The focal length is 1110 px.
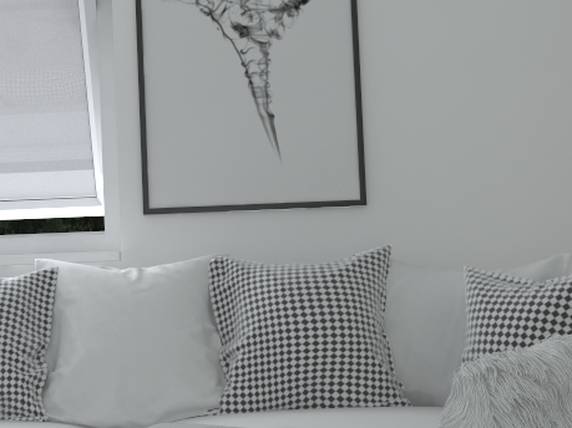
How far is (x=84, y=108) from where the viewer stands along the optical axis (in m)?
3.92

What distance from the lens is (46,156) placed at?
4.00 meters

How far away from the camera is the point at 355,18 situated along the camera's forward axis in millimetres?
3635

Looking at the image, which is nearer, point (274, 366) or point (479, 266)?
point (274, 366)

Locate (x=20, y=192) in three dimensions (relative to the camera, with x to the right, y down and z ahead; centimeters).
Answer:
(-99, -8, 405)

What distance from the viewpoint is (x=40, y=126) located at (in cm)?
394

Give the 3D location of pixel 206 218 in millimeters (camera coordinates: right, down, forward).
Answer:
(-260, 14, 3585)

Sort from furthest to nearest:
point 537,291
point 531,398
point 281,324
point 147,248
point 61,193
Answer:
point 61,193
point 147,248
point 281,324
point 537,291
point 531,398

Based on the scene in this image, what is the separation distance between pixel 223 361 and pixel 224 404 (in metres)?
0.16

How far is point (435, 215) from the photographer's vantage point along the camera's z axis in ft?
11.9

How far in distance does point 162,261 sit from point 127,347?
2.04 ft

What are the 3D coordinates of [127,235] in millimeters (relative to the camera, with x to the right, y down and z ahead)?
(-515, 71, 3564)

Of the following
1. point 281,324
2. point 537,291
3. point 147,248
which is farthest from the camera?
point 147,248

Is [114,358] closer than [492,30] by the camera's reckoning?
Yes

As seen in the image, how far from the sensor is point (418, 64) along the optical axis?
144 inches

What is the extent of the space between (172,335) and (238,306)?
215 mm

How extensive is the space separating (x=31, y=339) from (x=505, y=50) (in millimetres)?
1782

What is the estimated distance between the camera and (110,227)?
12.1ft

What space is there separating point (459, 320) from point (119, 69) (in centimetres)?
138

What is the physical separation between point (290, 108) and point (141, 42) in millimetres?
534

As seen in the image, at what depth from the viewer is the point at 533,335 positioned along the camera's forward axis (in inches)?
108

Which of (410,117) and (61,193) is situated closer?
(410,117)

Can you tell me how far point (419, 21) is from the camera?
3.66 m
